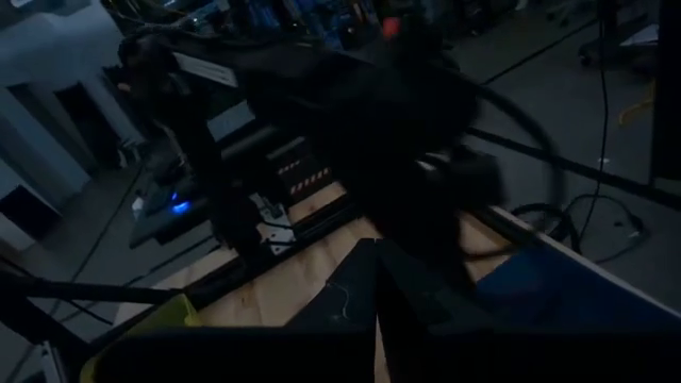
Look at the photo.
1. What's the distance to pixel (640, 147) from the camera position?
~1.70 m
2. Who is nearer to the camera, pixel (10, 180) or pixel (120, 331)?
pixel (120, 331)
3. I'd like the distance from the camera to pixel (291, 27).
~1.36 m
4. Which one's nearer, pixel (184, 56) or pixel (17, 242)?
pixel (184, 56)
